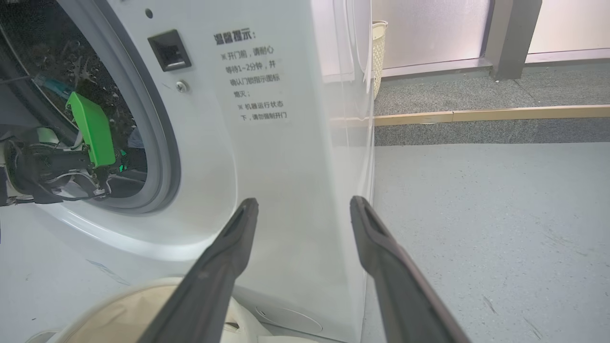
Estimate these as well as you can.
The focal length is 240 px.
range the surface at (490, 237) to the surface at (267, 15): 25 inches.
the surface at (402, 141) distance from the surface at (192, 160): 30 inches.
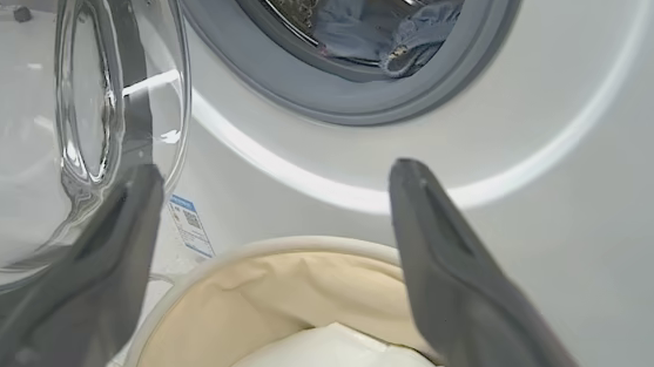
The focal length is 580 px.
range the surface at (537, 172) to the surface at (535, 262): 3 inches.
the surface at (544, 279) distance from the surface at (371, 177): 6 inches.
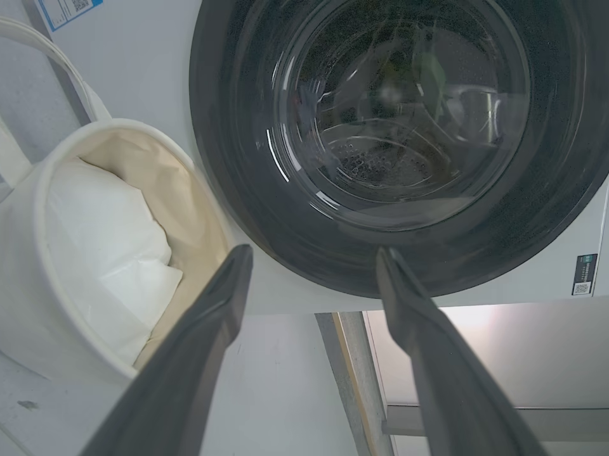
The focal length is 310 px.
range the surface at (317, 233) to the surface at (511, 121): 11 inches.
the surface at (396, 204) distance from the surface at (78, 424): 23 inches.
